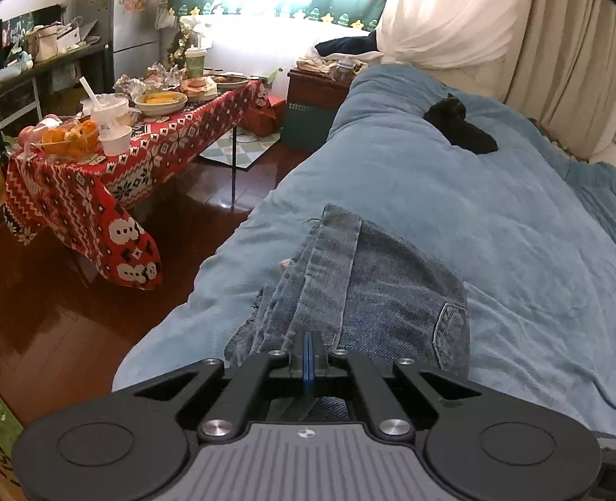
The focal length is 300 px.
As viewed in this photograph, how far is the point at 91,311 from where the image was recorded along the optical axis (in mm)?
1072

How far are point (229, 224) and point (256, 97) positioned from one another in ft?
2.127

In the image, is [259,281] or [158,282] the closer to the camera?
[259,281]

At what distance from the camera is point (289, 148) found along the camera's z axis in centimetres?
192.4

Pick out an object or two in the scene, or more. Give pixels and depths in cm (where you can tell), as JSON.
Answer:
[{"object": "blue blanket", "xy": [489, 214], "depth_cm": 59.0}, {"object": "jeans", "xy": [372, 283]}]

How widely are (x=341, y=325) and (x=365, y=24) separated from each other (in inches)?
75.60

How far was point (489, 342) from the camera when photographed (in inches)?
12.35

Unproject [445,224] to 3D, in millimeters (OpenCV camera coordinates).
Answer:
(242, -48, 494)

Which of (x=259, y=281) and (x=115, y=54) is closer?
(x=259, y=281)

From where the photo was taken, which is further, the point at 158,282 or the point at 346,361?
the point at 158,282

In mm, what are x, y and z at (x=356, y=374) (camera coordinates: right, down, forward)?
(14, 37, 83)

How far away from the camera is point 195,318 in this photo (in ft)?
1.112

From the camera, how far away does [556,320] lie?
15.18 inches

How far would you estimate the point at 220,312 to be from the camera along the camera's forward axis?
325mm

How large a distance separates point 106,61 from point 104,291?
1.778 metres

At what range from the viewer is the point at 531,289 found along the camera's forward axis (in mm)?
433

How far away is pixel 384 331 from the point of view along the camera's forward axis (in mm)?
178

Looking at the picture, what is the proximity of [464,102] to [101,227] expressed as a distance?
1.591 m
